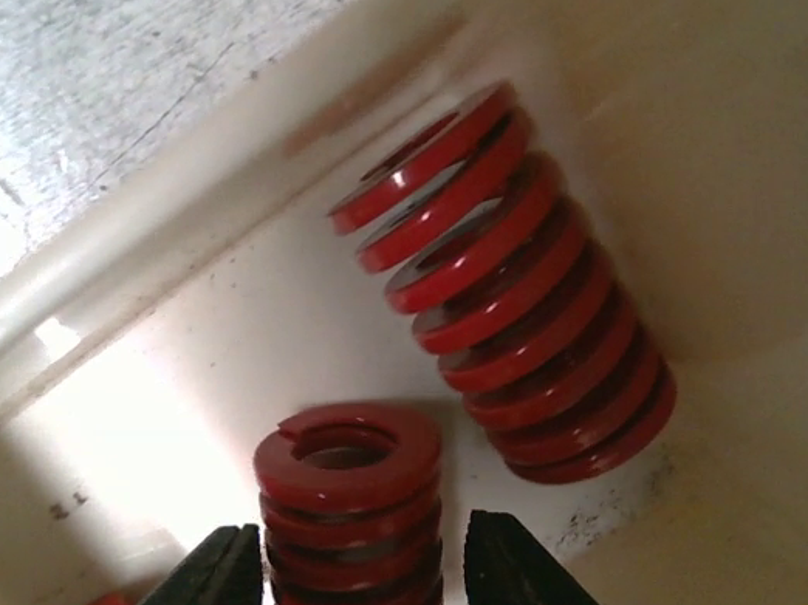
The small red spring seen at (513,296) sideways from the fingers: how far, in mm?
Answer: 21 millimeters right.
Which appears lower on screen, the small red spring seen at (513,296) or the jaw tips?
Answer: The jaw tips.
